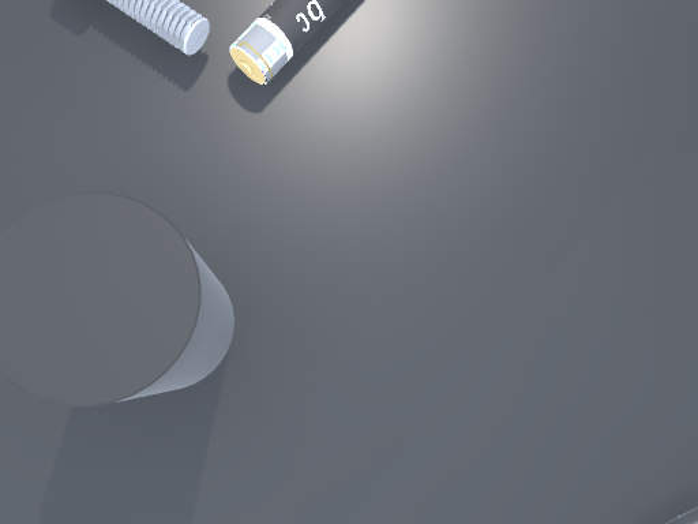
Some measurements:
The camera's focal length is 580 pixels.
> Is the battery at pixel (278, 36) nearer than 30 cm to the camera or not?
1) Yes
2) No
1)
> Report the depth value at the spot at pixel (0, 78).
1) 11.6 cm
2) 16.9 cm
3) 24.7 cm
2)
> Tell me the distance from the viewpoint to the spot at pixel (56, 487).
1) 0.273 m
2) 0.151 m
2)
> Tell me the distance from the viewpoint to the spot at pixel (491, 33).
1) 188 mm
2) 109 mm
1)
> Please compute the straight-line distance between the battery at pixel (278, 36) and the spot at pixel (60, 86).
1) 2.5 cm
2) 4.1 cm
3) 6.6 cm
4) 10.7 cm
3)
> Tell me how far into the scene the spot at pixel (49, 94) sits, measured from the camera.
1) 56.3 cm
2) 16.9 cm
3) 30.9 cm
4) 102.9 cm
2)
